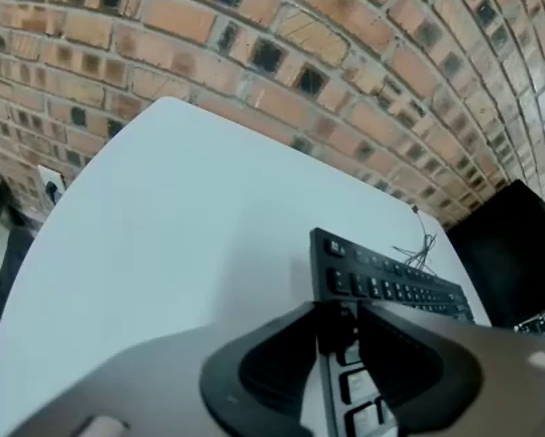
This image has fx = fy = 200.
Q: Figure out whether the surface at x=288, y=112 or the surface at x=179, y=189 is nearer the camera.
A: the surface at x=179, y=189
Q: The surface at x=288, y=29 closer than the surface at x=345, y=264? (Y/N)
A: N
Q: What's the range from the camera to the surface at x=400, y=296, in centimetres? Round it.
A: about 12 cm
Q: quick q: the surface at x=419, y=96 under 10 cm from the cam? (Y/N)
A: N
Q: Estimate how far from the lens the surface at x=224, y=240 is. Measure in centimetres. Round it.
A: about 21 cm
